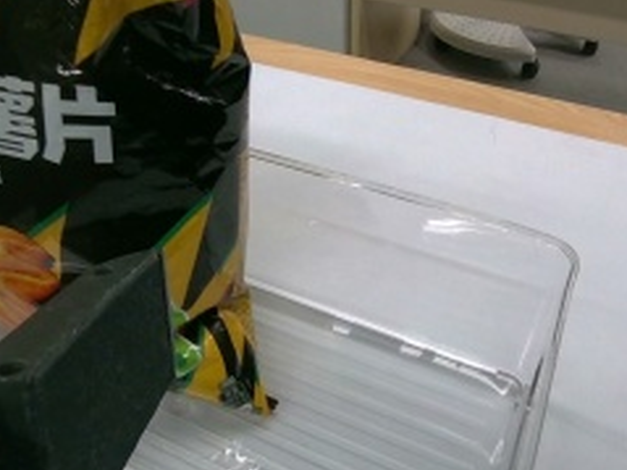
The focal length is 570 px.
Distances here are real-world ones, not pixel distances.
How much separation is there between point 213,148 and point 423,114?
0.902 ft

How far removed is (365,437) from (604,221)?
20.1 centimetres

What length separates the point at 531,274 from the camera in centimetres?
29.0

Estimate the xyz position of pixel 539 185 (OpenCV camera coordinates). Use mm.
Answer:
(143, -32, 350)

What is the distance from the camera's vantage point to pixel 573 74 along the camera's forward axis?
184.5 cm

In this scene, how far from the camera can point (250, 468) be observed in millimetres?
213

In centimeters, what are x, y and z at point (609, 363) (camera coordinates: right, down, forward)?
(13.3, 5.8, 24.5)

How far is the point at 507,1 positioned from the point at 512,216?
1.205 meters

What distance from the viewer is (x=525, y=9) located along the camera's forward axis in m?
1.328

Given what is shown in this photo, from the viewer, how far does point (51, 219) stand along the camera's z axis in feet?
0.604

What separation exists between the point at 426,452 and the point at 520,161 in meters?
0.227

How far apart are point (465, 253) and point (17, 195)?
212mm

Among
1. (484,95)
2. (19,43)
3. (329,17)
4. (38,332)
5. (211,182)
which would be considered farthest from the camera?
(329,17)

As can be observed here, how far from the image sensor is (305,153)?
38.1 cm

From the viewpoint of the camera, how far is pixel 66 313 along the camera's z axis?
0.250ft

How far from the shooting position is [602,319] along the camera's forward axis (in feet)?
0.868

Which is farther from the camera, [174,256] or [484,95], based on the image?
[484,95]

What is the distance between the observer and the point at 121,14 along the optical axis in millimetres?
161

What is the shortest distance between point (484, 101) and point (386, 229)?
21.7 cm

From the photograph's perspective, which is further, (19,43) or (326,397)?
(326,397)

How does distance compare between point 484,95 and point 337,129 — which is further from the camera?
point 484,95

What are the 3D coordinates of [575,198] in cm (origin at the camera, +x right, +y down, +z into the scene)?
(16.3, -2.3, 34.0)

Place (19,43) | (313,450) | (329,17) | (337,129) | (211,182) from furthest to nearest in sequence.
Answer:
1. (329,17)
2. (337,129)
3. (313,450)
4. (211,182)
5. (19,43)
